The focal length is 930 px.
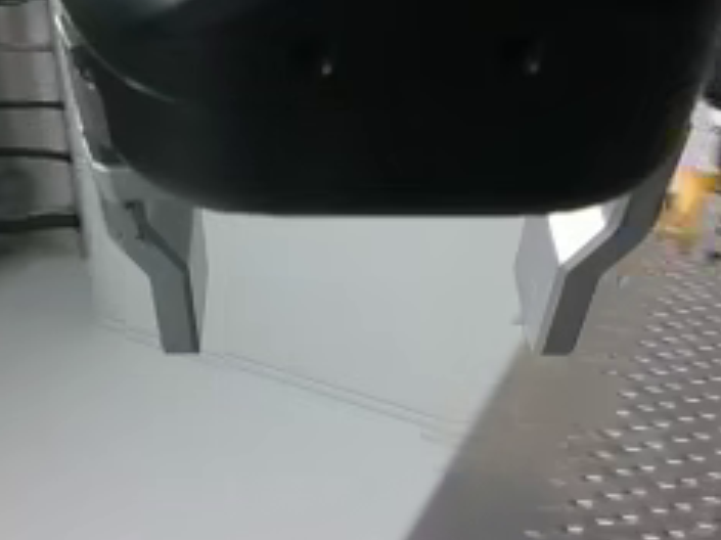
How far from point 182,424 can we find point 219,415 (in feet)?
0.222

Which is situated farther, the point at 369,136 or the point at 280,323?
the point at 280,323

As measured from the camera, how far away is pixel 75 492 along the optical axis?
1434mm

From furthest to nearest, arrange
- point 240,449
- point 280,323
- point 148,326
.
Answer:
point 148,326, point 280,323, point 240,449

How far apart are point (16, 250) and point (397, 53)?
221.5 centimetres

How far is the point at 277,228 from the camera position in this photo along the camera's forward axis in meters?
1.574

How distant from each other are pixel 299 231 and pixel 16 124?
0.827 metres

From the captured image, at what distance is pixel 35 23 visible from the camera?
74.25 inches

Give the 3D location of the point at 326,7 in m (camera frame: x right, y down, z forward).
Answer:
(-0.003, -0.024, 0.084)

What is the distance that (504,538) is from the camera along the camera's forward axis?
1.365 ft

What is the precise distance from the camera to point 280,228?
157.2 cm

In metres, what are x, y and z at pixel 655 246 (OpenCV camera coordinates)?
(0.212, -0.017, 0.692)

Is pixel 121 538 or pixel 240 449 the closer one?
pixel 121 538

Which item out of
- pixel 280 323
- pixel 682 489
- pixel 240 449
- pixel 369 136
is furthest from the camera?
pixel 280 323

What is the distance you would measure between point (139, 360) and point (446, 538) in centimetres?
142.9

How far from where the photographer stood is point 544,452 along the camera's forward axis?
0.471m

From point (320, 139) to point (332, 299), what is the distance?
1500mm

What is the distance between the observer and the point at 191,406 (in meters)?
1.644

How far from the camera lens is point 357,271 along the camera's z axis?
1.550 meters

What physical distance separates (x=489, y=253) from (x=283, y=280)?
0.376 m

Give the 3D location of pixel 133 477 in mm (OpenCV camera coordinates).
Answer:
(-364, 333, 1475)

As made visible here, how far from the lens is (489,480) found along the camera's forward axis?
45.1 cm

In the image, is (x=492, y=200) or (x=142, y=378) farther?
(x=142, y=378)
